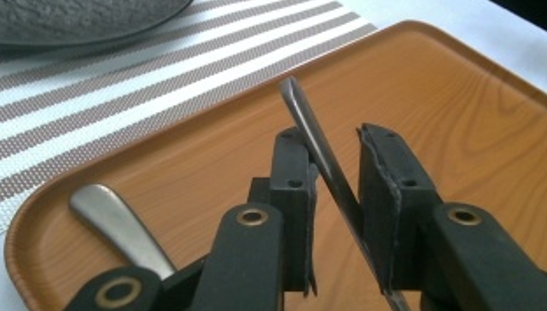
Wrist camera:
the spot at (x=414, y=129) depth estimate = 26.4 cm
viewer distance to the spot at (x=51, y=169) = 18.6 cm
the spot at (x=253, y=266) vs the spot at (x=416, y=139) closest = the spot at (x=253, y=266)
distance camera to the spot at (x=137, y=74) = 24.1 cm
depth at the spot at (x=428, y=167) = 24.0 cm
est. distance the spot at (x=51, y=169) to the spot at (x=249, y=44) = 16.5 cm
camera-to-spot at (x=249, y=44) distance = 29.2 cm
